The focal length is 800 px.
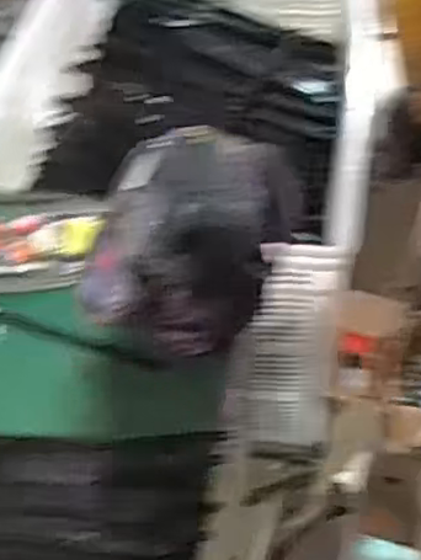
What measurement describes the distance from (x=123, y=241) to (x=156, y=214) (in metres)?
0.048

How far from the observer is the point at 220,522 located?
1379 mm

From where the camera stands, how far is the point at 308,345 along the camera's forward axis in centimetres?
136.6

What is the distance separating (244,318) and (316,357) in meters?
0.455

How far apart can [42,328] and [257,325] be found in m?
0.485

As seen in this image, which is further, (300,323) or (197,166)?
(300,323)

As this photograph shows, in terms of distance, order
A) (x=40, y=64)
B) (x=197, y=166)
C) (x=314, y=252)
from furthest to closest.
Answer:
(x=40, y=64) → (x=314, y=252) → (x=197, y=166)

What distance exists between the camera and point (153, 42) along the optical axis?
6.514 feet

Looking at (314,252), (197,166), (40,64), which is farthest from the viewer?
(40,64)

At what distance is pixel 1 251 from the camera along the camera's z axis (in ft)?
3.270

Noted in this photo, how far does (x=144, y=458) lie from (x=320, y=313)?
0.483m

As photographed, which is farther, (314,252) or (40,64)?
(40,64)

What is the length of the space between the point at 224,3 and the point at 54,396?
140.6 centimetres

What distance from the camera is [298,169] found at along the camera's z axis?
5.679 feet

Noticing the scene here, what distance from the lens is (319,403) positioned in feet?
4.511

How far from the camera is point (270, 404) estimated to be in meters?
1.388

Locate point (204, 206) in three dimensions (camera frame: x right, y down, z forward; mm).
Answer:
(-6, -83, 902)

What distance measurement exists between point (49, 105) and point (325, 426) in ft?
3.283

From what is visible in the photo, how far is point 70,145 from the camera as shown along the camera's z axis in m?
1.908

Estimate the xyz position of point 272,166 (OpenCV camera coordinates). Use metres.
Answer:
(0.134, -0.243, 1.732)

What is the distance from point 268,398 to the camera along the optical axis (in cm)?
138.6

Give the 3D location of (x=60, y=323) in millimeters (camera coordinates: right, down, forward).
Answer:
(-179, 52, 959)
